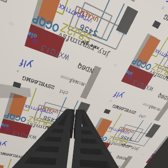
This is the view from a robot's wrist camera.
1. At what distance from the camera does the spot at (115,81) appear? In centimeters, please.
Around 14.3 cm
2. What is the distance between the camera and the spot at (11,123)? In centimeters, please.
Around 14.3 cm
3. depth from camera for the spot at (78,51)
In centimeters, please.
Around 12.6 cm
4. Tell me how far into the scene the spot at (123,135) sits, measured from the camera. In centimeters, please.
Around 17.3 cm
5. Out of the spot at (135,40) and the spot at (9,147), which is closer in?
The spot at (135,40)
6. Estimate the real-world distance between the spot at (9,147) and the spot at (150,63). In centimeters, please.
Around 15.4 cm
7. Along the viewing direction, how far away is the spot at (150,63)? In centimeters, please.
Around 14.1 cm
